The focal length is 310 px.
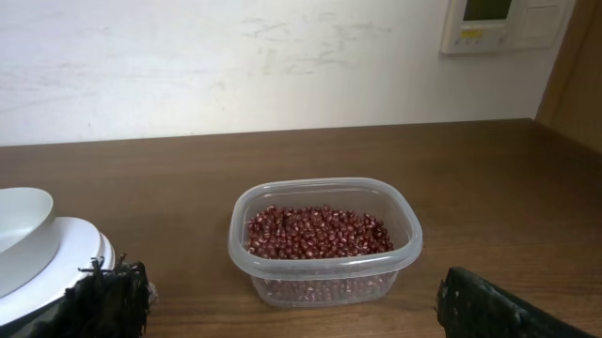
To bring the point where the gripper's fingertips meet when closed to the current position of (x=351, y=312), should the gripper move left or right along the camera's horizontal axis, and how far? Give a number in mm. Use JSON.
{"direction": "right", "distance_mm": 47}

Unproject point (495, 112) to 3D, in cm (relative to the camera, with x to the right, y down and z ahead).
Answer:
(42.4, -12.2, 65.2)

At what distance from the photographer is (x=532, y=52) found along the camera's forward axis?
0.595m

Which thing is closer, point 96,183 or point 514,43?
point 96,183

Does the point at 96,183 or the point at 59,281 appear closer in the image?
the point at 59,281

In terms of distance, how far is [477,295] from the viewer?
0.252 ft

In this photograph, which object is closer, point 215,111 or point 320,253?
point 320,253

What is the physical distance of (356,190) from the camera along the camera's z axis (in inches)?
12.47

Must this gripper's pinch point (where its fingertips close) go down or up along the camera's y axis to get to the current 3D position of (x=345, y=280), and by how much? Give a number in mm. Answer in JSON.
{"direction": "down", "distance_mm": 55}

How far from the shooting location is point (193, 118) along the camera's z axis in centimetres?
60.0

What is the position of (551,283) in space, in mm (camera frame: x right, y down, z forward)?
(243, 110, 290)

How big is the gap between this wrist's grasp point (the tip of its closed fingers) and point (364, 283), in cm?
17.8

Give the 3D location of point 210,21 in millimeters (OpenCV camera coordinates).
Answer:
(-151, -252, 518)

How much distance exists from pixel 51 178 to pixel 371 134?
55.5cm

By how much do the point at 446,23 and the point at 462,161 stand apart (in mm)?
256

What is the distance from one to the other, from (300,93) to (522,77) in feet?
1.501

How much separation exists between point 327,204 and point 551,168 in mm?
402

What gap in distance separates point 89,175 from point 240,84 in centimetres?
29.7

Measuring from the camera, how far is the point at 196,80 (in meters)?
0.564

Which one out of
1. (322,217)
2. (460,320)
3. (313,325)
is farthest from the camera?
(322,217)

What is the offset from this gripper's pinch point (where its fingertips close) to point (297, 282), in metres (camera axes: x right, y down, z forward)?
(0.000, 0.056, 0.150)

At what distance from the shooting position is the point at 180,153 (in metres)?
0.546

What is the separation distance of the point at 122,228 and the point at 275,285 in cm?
23.3

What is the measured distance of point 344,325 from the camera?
258 millimetres

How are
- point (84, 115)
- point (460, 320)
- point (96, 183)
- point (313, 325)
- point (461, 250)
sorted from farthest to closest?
point (84, 115) > point (96, 183) > point (461, 250) > point (313, 325) > point (460, 320)

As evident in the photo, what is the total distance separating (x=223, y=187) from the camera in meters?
0.448

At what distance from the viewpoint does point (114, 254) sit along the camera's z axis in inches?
12.56
